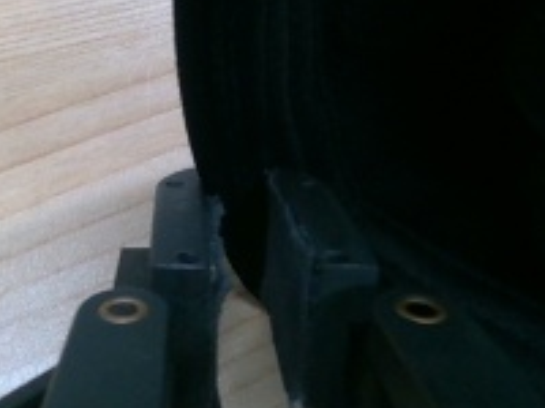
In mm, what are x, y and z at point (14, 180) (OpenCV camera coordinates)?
(-56, -5, 122)

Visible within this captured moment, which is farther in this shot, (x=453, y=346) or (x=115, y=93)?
(x=115, y=93)

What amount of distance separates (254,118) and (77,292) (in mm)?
51

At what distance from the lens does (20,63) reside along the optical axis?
0.14 metres

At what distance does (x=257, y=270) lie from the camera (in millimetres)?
106

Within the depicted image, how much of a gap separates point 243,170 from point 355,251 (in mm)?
28

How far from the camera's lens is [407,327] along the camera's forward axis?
70mm

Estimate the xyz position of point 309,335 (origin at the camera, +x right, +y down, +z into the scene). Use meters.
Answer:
(0.004, 0.017, 0.078)

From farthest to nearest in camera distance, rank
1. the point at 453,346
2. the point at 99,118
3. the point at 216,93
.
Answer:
the point at 99,118 → the point at 216,93 → the point at 453,346

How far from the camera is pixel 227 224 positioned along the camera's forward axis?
9.9 centimetres

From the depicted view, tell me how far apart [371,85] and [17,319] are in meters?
0.10

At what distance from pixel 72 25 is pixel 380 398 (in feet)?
0.40

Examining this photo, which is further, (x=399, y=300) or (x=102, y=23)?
(x=102, y=23)

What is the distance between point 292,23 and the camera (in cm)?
8.9

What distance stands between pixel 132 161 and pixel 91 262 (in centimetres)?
2.6

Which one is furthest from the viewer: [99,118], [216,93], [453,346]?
[99,118]

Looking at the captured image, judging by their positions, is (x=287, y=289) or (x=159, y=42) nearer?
(x=287, y=289)

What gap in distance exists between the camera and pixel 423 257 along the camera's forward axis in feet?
0.39

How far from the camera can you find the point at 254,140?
98 millimetres

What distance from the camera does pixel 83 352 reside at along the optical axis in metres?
0.06

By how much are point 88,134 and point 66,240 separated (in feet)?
0.09

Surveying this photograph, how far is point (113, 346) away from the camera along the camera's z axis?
6.3 centimetres

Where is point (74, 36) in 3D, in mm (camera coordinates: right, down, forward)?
(-51, -43, 145)
